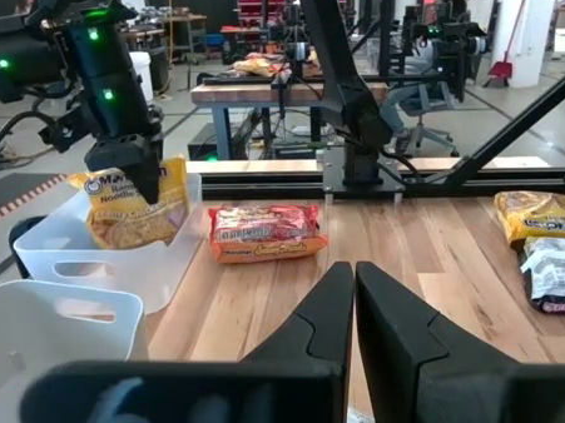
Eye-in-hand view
- Depth comparison between the surface at (382, 326) and the surface at (188, 4): which is farther?
- The surface at (188, 4) is the farther one.
- How far from the camera would you say the surface at (430, 39) is? Roughly is fine.
- It's roughly 173 centimeters from the lens.
- Give the 3D distance separating the surface at (188, 4) and the surface at (382, 326). Roughly is fine.
- They're about 586 centimeters apart.
